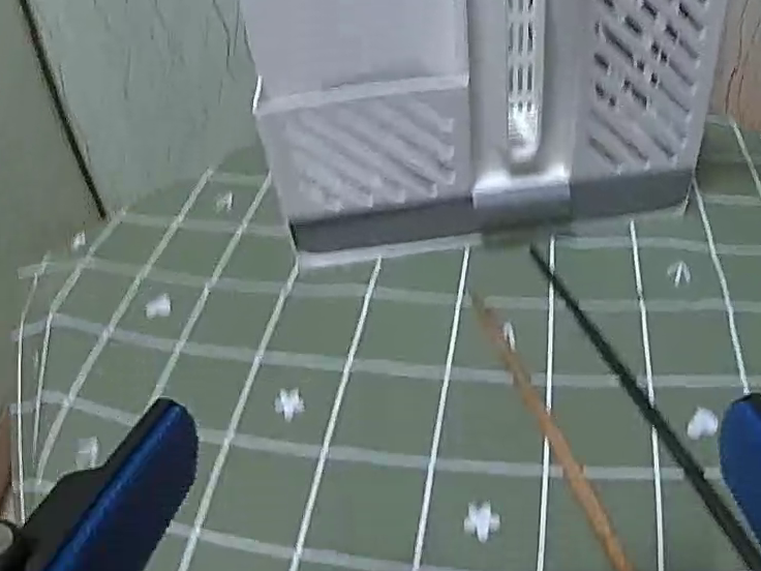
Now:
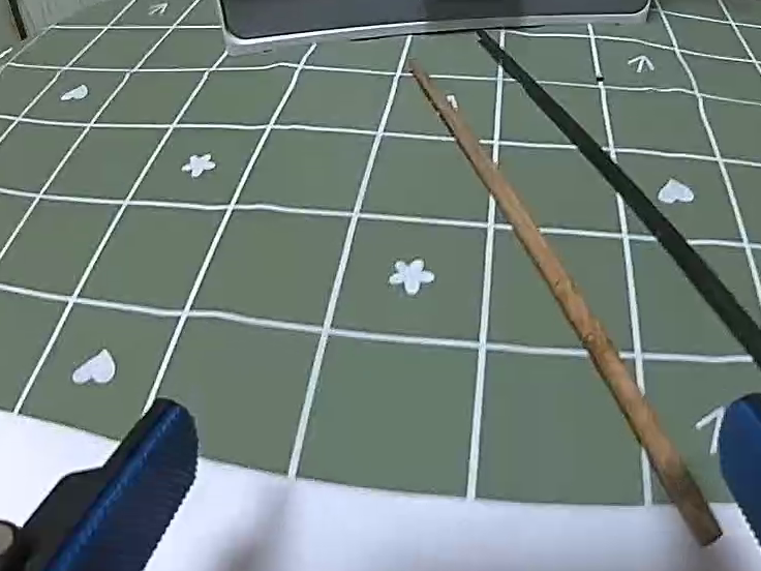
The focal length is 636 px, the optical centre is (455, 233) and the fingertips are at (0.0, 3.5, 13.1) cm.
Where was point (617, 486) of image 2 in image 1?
out of view
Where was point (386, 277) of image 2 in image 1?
[461, 522]
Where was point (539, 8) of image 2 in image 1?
[585, 213]
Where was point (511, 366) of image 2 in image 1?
out of view
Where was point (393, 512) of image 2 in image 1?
out of view
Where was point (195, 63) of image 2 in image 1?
[270, 279]
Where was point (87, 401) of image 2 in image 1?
out of view
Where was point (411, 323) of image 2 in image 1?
[482, 560]
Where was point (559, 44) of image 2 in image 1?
[604, 257]
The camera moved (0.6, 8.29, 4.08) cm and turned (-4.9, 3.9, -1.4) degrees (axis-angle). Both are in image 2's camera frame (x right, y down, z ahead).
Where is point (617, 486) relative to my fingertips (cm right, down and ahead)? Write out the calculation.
Match in image 1: out of view, so can't triangulate
Depth ≈ 16.0 cm
Right of the camera ≈ 4.4 cm
Down from the camera ≈ 6.9 cm
From the fingertips = (right, down, depth) - fingertips = (4.4, 6.9, 16.0) - (0.0, 3.5, 13.1) = (4.4, 3.4, 2.9) cm
Is that point where the fingertips would close? no
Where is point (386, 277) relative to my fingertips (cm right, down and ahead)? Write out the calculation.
Match in image 1: (461, 522)
Lens distortion: too large to triangulate
Depth ≈ 21.0 cm
Right of the camera = (x - centre x) × depth / focal length = (386 - 455) × 21.0 / 636 = -2.3 cm
Down from the camera = (y - centre y) × depth / focal length = (277 - 233) × 21.0 / 636 = 1.5 cm
From the fingertips = (right, down, depth) - fingertips = (-2.3, 1.5, 21.0) - (0.0, 3.5, 13.1) = (-2.3, -2.0, 7.9) cm
Is that point where the fingertips would close? no
